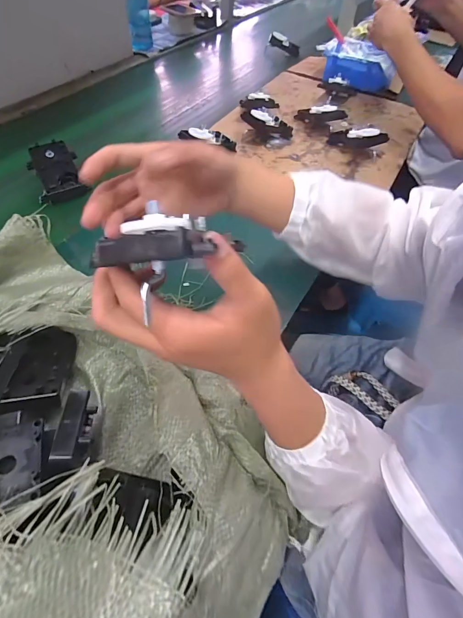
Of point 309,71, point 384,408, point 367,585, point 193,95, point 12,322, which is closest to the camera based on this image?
point 367,585

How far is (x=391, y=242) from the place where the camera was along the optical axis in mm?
405

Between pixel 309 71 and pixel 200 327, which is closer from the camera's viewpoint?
pixel 200 327

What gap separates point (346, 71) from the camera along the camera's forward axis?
779 mm

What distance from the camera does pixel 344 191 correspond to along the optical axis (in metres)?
0.385

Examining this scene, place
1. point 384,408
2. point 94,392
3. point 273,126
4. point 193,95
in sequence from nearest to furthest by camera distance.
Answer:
point 94,392 < point 384,408 < point 273,126 < point 193,95

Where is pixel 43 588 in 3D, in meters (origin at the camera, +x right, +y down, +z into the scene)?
(-0.101, 0.140, 0.216)

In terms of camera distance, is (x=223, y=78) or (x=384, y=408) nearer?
(x=384, y=408)

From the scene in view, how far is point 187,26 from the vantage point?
38.58 inches

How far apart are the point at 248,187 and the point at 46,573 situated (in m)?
0.312

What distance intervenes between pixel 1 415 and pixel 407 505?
0.314 m

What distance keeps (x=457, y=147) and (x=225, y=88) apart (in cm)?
59.5

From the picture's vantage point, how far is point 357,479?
0.329 meters

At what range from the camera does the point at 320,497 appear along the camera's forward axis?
0.330 m

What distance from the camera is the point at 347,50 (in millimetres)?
809

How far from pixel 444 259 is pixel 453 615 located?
24.2cm

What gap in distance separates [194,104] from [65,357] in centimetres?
66.1

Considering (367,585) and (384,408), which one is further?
(384,408)

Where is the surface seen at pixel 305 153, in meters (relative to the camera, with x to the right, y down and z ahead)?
(0.148, -0.325, 0.641)

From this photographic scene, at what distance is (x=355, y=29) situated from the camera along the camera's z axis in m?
0.974

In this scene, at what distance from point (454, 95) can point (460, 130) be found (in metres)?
0.075

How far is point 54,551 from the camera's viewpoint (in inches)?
8.71

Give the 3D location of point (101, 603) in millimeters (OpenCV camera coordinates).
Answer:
(-74, 157, 232)
